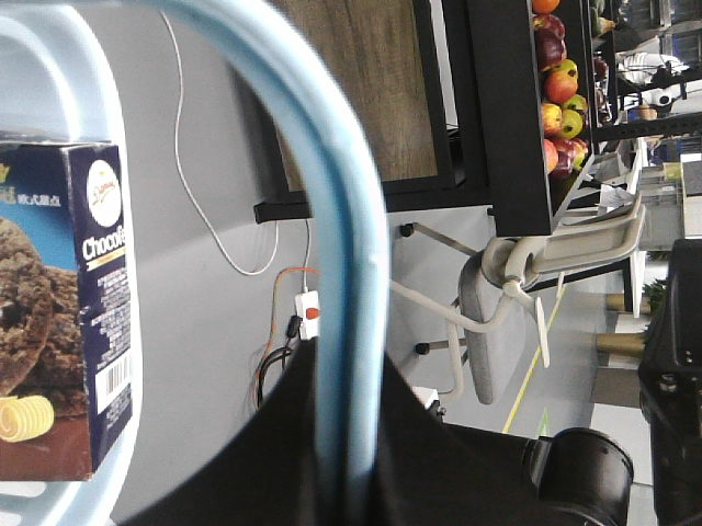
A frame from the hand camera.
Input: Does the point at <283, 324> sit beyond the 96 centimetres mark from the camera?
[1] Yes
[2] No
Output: [1] Yes
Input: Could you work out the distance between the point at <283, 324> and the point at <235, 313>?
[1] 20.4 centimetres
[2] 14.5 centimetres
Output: [1] 20.4 centimetres
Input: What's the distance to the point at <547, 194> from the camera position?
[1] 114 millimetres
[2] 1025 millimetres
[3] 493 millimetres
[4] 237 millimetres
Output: [2] 1025 millimetres
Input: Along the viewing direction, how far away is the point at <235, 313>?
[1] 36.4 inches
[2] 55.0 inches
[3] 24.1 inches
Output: [2] 55.0 inches
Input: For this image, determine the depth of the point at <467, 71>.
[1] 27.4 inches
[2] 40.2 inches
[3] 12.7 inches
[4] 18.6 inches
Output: [2] 40.2 inches
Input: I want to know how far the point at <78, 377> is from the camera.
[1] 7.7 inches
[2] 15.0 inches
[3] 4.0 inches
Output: [1] 7.7 inches
